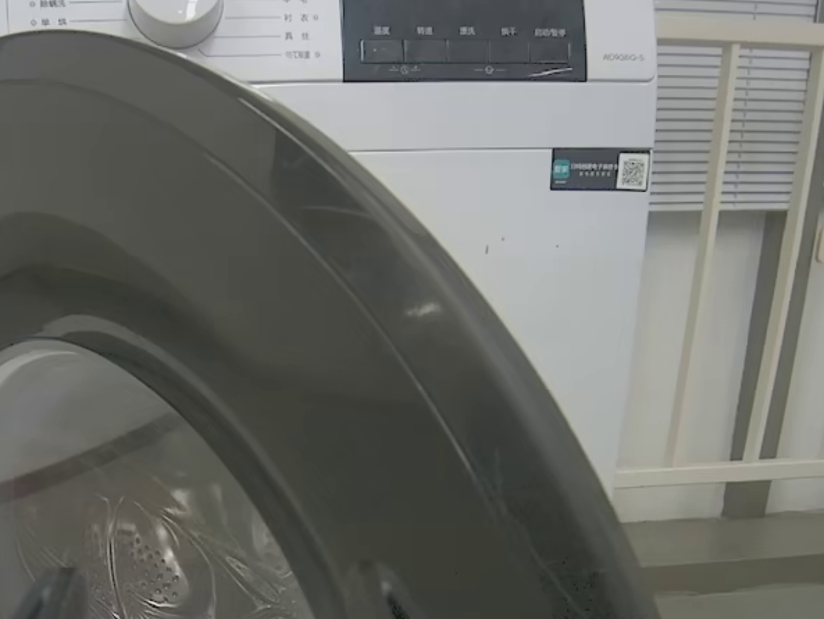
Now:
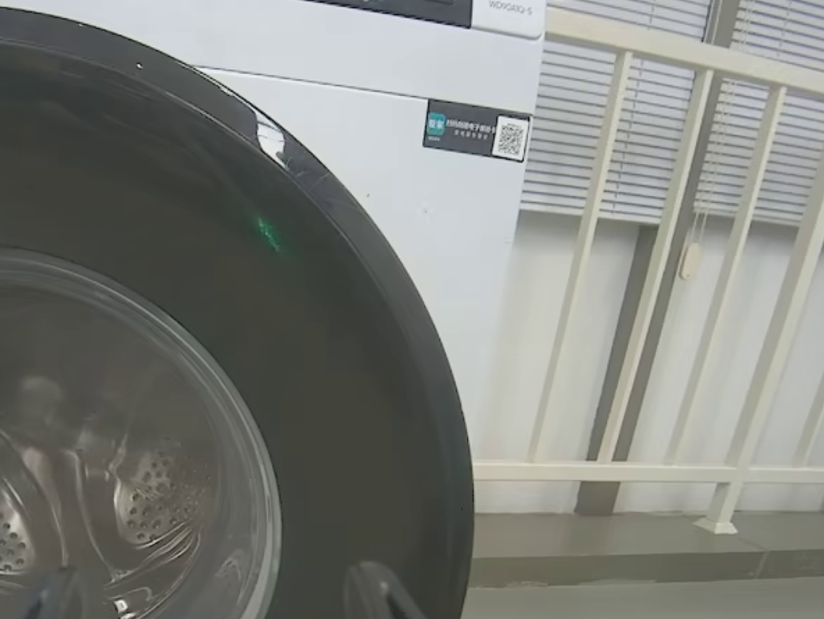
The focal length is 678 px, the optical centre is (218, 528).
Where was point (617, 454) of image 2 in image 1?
[765, 451]
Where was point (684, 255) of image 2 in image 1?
[819, 237]
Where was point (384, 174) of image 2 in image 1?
[513, 218]
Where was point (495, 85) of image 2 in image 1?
[614, 127]
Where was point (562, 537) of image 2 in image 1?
[709, 543]
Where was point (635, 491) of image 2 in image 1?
[789, 489]
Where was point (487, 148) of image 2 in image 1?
[611, 183]
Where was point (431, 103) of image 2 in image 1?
[555, 151]
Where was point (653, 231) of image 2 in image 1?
[782, 217]
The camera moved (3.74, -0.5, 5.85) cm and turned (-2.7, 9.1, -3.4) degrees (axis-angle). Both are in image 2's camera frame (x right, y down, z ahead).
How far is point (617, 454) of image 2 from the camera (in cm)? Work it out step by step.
Match in image 1: (765, 451)
Lens distortion: too large to triangulate
Estimated depth: about 175.1 cm
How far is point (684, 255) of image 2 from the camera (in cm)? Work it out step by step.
Match in image 1: (819, 237)
Lens distortion: too large to triangulate
Estimated depth: about 153.7 cm
